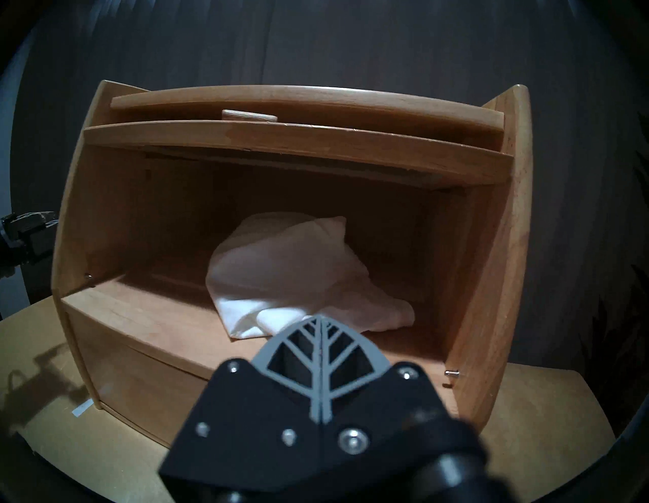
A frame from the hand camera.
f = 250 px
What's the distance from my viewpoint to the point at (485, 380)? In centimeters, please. 13.9 centimeters
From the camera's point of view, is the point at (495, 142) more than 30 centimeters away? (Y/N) N
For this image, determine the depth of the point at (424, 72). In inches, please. 32.9 inches
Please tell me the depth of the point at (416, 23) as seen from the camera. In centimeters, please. 79.8 centimeters
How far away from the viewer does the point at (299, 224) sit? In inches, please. 11.9 inches
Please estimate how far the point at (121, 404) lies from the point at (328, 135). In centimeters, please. 35.1 centimeters
